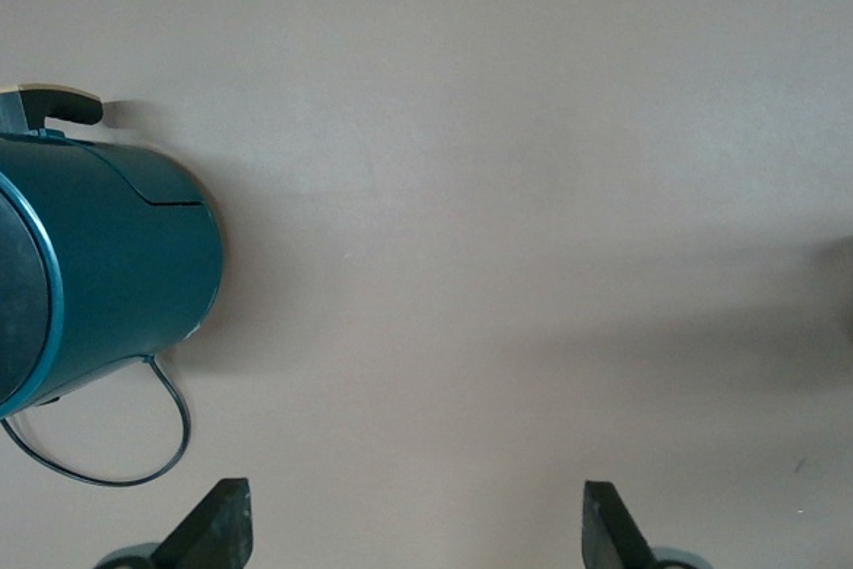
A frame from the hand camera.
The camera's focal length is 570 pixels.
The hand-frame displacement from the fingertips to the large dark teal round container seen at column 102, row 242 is ten inches left, three inches up and ten inches forward.
